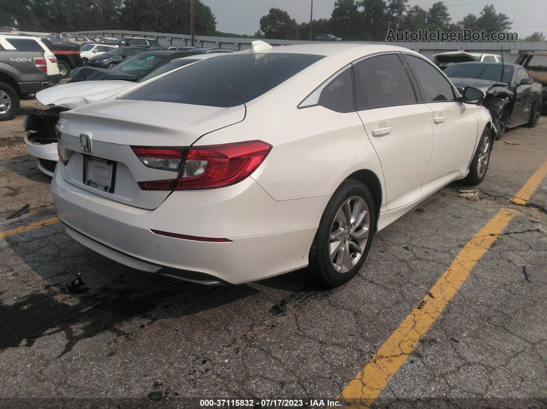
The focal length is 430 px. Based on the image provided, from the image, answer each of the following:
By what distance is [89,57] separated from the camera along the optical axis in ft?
86.5

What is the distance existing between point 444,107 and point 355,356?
8.75ft

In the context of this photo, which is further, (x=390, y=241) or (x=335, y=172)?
(x=390, y=241)

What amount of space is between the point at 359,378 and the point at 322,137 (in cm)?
133

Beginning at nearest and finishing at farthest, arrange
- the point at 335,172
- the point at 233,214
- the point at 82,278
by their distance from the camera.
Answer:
the point at 233,214 < the point at 335,172 < the point at 82,278

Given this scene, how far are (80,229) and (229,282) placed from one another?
1.03 m

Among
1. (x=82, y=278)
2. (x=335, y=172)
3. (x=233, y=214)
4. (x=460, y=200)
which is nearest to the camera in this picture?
(x=233, y=214)

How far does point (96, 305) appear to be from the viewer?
8.89ft

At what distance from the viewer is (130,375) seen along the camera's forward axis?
214cm

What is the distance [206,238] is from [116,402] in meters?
0.86

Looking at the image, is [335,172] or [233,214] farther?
[335,172]

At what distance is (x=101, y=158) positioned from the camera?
7.98 feet

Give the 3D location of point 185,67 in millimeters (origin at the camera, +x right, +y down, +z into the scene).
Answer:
(-731, -1138, 3529)

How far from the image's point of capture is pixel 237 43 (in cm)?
4703

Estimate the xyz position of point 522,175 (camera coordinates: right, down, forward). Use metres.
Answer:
(3.55, -0.42, 6.08)

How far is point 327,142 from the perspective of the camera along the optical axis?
2.54 m

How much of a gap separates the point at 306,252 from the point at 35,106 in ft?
35.9

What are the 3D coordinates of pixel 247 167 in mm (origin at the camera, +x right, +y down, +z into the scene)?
(-132, -185, 2160)

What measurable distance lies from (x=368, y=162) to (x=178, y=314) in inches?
61.8

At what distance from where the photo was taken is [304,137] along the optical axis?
2410 mm

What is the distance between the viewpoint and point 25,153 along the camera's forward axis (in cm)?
670

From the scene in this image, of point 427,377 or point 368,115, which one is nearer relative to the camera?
point 427,377

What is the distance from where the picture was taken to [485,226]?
421 cm
